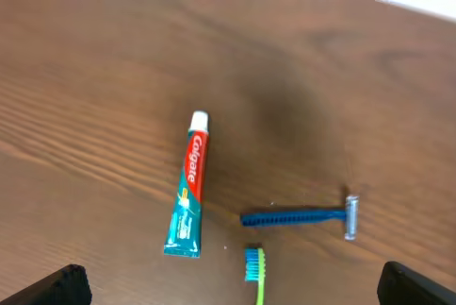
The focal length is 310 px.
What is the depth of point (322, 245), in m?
0.305
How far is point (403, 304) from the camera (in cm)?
8.2
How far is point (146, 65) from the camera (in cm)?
36.2
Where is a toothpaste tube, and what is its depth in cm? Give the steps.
Pixel: (183, 244)
Edge pixels: (181, 255), (190, 123)
Size in pixels = √((190 − 181)² + (255 − 123)²) = 132 px
Actual size ≈ 13.2 cm
Depth = focal length × actual size / size in pixels = 310 × 13.2 / 132 = 31.0 cm
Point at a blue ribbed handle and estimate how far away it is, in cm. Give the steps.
Pixel: (256, 220)
Edge pixels: (241, 221), (346, 213)
Size in pixels = √((346 − 241)² + (221 − 213)²) = 105 px
Actual size ≈ 10.6 cm
Depth = focal length × actual size / size in pixels = 310 × 10.6 / 105 = 31.3 cm
